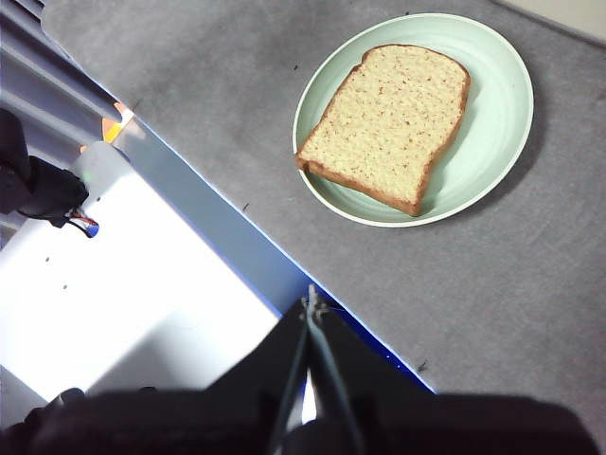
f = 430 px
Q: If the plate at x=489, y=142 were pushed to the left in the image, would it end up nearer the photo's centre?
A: yes
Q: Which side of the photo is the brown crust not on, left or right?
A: left
